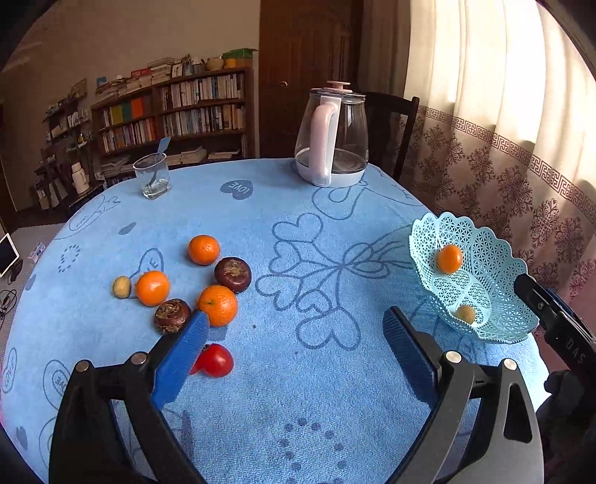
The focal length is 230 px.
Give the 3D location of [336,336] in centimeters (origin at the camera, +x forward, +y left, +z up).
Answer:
(20.3, -3.8, -8.6)

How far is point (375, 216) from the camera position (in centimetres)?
35.3

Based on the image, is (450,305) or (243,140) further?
(243,140)

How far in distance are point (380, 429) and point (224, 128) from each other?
1.977 metres

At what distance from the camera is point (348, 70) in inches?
58.48

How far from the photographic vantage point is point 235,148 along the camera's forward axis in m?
1.797

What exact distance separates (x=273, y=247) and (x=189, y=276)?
0.370 feet

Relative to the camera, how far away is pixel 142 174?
1.149 ft

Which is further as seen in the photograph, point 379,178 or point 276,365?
point 379,178

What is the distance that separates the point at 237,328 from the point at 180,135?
1979 millimetres

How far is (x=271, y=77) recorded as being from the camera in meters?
1.521

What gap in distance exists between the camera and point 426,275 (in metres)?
0.258

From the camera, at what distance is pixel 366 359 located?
18.4cm

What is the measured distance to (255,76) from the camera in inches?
58.90

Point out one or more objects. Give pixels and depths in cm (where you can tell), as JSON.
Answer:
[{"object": "curtain", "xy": [503, 149]}, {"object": "dark chair", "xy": [391, 127], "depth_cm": 108.1}, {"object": "small tan fruit", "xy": [122, 287], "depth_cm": 20.8}, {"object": "drinking glass", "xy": [152, 176]}, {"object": "glass kettle", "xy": [332, 138]}, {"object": "red tomato", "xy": [215, 360], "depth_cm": 16.0}]

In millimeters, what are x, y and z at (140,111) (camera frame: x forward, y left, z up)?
(1428, 1379, 1191)

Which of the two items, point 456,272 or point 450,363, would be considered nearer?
point 450,363

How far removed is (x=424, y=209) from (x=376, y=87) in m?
1.353
